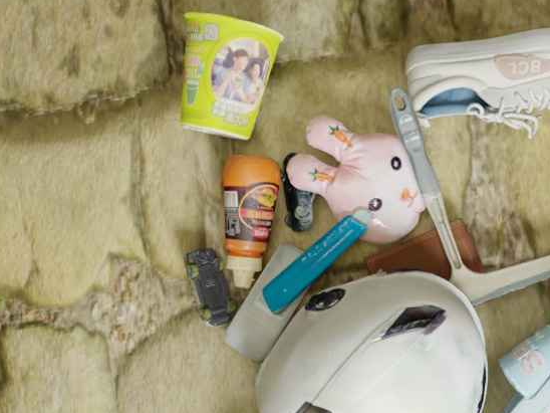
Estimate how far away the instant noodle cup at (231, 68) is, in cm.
103.3
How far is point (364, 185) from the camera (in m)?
0.99
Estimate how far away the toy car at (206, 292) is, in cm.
105.2
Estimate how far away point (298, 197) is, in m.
1.03
